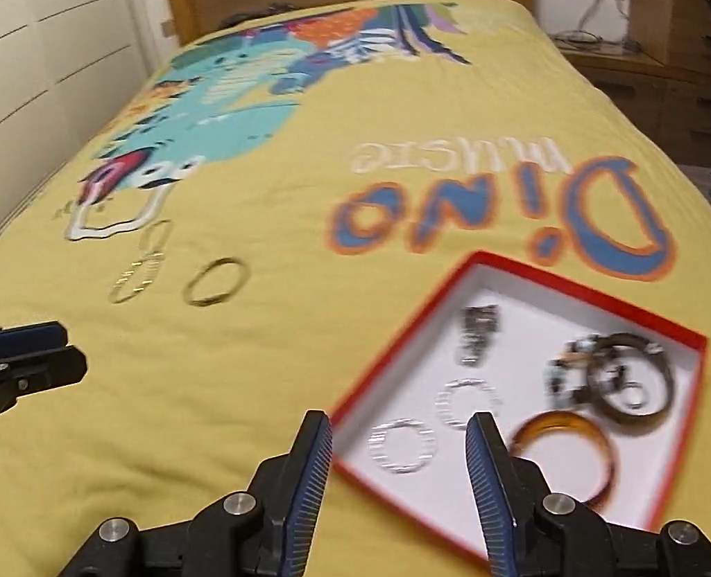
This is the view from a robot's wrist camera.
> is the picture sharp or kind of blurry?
it's kind of blurry, especially around the jewelry and the printed lettering.
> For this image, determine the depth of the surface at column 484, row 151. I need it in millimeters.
approx. 523 mm
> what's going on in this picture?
black gripper fingers are over a bed with a yellow dinosaur-print cover, where a red-edged white box holds several bracelets and bangles and a couple more loops lie on the cover.
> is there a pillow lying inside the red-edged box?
no, there's no pillow in the box.
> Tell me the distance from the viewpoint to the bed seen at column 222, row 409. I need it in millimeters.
approx. 313 mm
